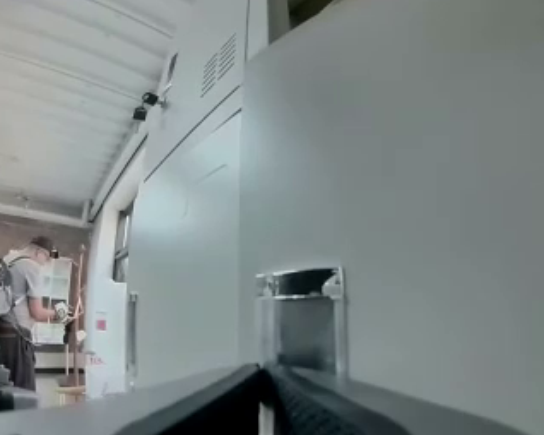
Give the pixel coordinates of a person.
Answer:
[28, 286]

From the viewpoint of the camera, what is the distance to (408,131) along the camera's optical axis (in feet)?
0.373

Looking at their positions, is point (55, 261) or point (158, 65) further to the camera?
point (55, 261)

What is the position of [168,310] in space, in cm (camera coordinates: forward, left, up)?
(23.9, 10.4, -9.1)

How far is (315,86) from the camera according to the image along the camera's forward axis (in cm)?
15.2

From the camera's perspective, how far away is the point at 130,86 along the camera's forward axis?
6.368 feet

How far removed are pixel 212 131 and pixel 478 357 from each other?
0.261 m

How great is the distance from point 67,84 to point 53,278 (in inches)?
121.60

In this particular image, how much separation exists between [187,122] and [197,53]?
140 mm

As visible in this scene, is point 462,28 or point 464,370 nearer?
point 464,370

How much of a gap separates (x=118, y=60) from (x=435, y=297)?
235.2 centimetres

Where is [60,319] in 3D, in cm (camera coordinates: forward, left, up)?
(322.1, 332.4, -151.0)

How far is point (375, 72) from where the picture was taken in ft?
0.427

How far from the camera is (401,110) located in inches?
4.63

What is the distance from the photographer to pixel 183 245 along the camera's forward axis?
0.241 meters

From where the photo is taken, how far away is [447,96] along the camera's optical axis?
4.18 inches

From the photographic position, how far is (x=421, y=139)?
10.9 cm

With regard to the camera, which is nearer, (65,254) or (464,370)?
(464,370)
